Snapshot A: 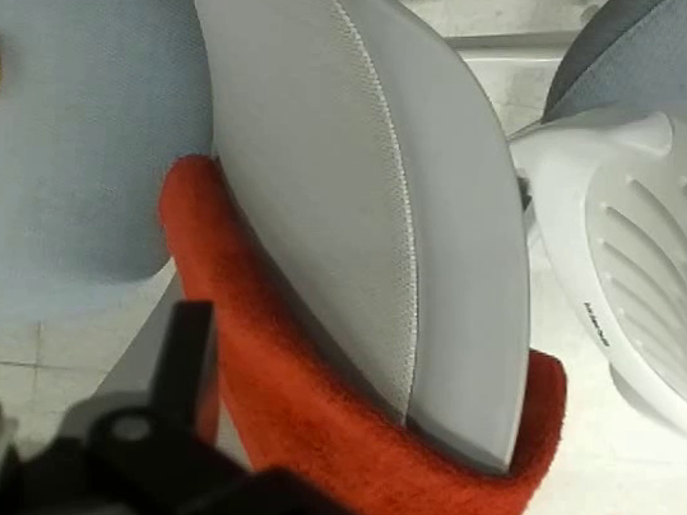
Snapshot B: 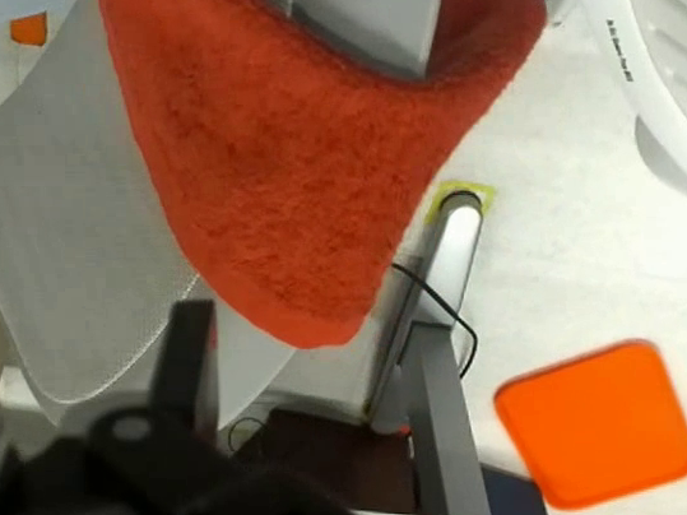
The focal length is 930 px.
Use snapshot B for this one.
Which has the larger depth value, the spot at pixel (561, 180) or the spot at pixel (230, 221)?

The spot at pixel (561, 180)

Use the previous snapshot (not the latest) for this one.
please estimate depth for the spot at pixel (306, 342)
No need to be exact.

0.48 m

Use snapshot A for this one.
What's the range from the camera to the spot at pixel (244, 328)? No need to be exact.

0.50 m

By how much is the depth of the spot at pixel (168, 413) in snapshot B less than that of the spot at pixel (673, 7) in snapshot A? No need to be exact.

0.62 m

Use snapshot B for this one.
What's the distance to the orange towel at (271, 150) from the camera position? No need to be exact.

0.31 m

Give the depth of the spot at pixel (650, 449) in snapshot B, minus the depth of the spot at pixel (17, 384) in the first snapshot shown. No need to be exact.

0.38 m

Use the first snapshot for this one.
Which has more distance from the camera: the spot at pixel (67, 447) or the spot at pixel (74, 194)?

The spot at pixel (74, 194)

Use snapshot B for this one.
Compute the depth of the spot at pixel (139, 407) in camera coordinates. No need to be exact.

0.12 m

